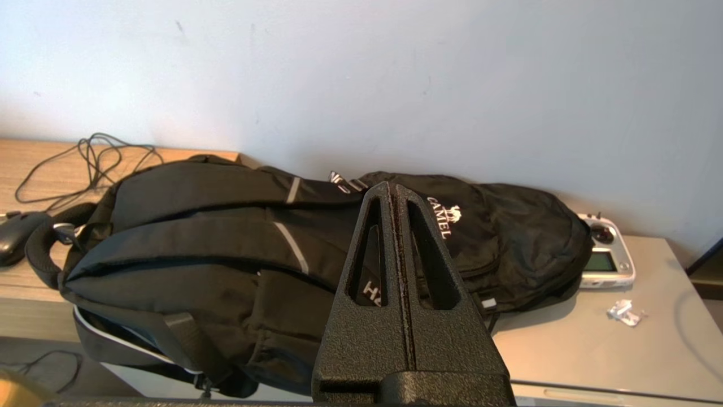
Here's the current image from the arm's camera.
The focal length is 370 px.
Query: How far is the backpack near (x=226, y=237) from where the picture was taken? Use a full sentence.
Result: The distance from the camera to the backpack near (x=226, y=237) is 460mm.
